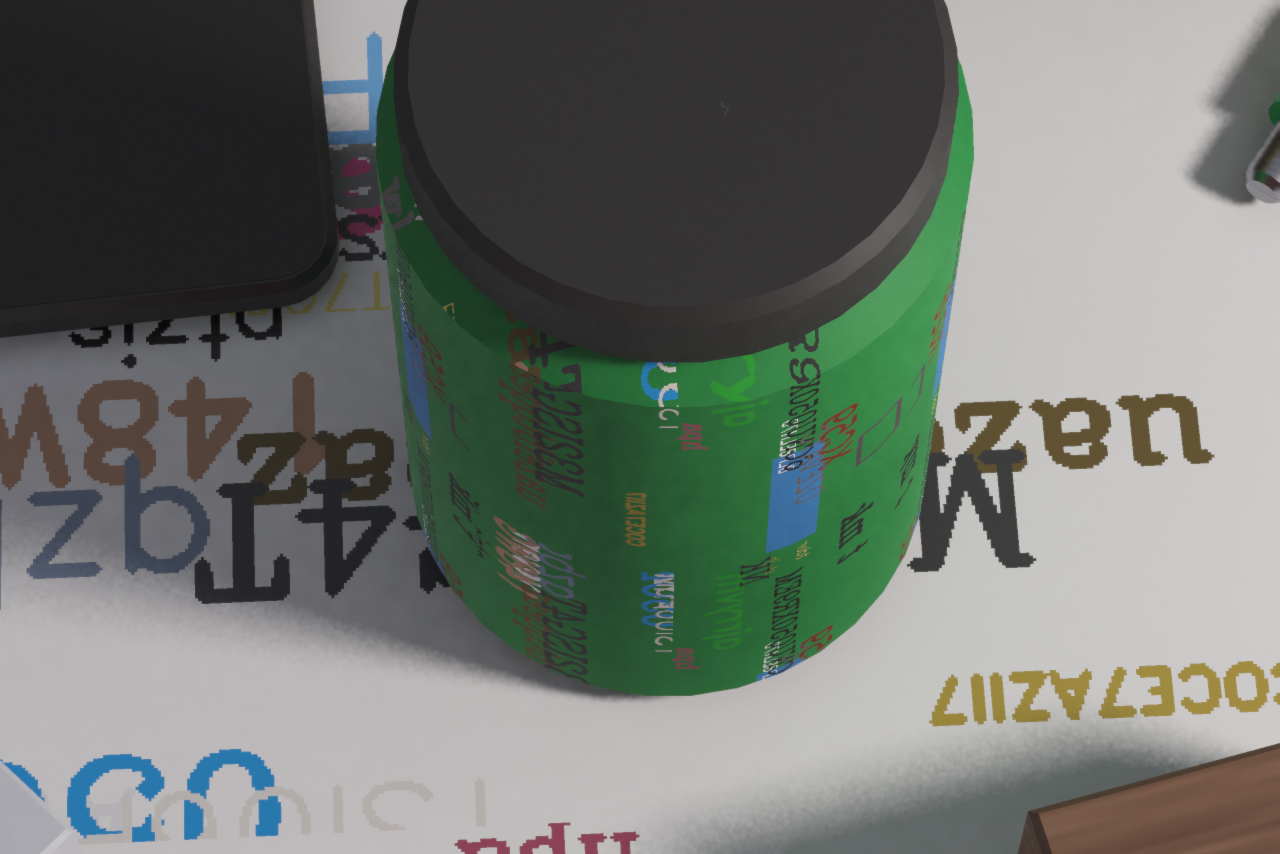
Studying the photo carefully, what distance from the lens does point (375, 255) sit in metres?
0.742

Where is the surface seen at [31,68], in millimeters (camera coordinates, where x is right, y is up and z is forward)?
(-100, 59, 746)

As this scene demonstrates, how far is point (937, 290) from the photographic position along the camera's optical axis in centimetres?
62.2

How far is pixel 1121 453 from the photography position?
728 millimetres

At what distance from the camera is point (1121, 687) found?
0.711 metres

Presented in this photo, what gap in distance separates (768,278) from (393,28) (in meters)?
0.184

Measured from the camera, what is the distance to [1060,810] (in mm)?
653

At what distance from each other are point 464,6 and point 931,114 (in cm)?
6.4

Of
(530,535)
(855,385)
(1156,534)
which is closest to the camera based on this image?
(855,385)

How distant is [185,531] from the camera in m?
0.722

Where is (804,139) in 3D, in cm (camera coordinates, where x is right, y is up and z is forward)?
(2.2, 3.8, 59.9)

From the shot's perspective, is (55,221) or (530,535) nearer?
(530,535)

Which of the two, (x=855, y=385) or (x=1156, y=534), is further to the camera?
(x=1156, y=534)

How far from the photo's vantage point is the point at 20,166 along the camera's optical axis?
73.9cm

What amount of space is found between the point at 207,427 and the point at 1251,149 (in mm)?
178

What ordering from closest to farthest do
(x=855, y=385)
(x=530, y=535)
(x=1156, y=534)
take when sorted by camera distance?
(x=855, y=385)
(x=530, y=535)
(x=1156, y=534)

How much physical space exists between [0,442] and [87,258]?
0.033 metres

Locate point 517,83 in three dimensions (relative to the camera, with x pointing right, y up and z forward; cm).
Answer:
(-1.6, 4.6, 60.2)

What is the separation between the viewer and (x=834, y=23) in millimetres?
606

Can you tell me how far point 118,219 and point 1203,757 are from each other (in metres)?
0.194

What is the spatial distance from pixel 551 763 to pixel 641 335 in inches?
5.14

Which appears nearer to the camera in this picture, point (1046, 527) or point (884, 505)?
point (884, 505)

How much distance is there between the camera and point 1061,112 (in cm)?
75.3
